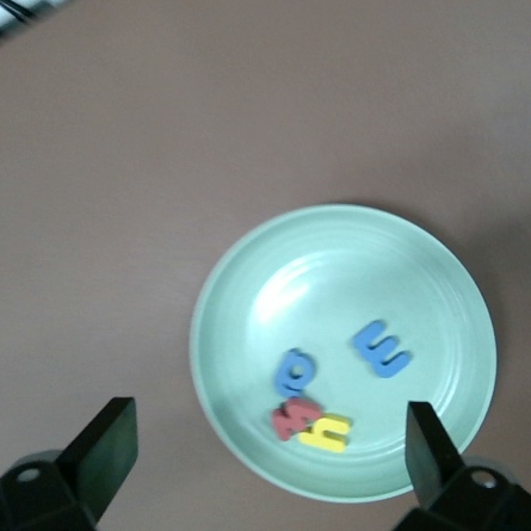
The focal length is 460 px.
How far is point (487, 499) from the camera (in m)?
0.098
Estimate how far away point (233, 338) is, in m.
0.329
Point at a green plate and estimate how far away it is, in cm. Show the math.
Location: (334, 269)
Edge pixels: (223, 441), (460, 263)
Apparent size = √((460 - 223)² + (441 - 263)²) = 296 px
Real size ≈ 19.8 cm
Depth = focal length × real size / apparent size = 460 × 19.8 / 296 = 30.8 cm
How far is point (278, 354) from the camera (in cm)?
33.0
